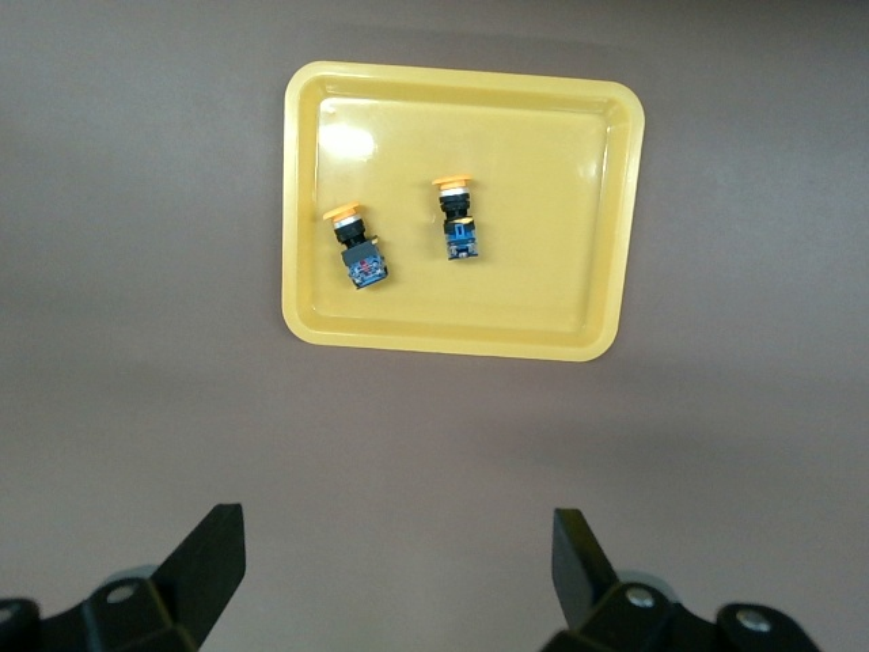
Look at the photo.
Please estimate how far the yellow tray near (x=547, y=146) lies ahead of the gripper tips along its pointing axis.
approx. 373 mm
The yellow tray near (x=547, y=146) sits on which side of the fingers, left or right?
right
